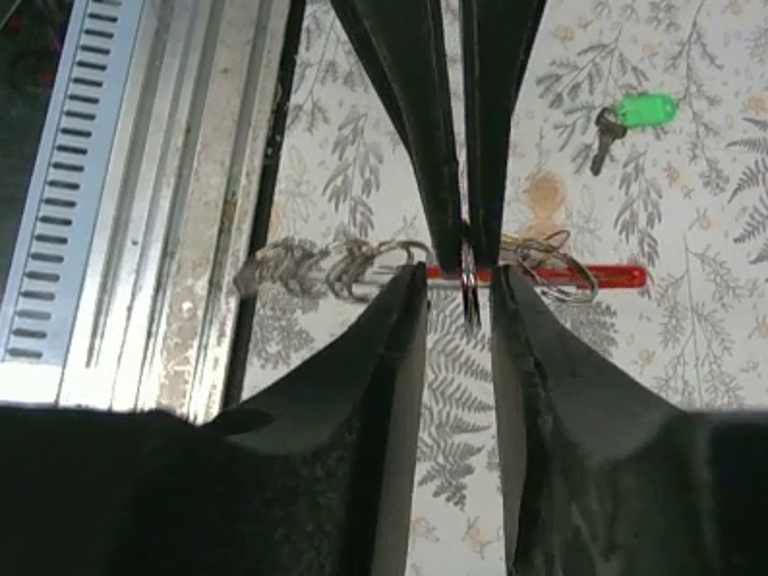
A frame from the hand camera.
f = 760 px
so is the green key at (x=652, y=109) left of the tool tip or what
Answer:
no
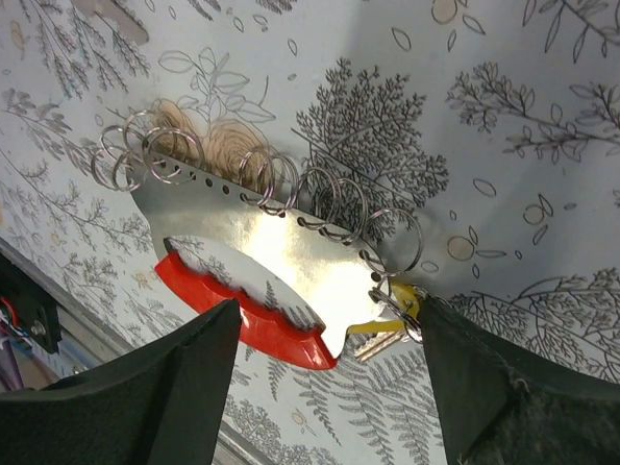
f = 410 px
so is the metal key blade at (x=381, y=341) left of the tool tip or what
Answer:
no
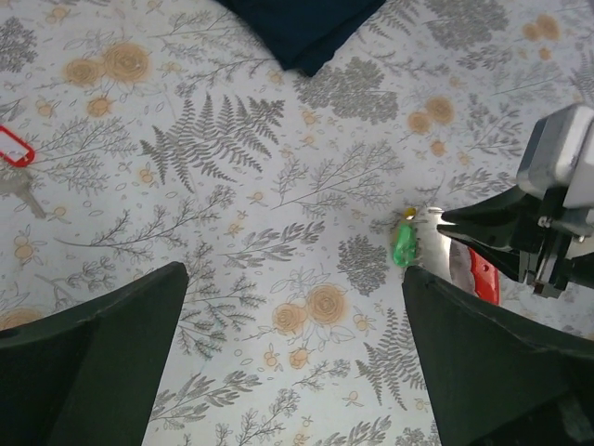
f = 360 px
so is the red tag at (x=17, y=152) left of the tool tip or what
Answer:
yes
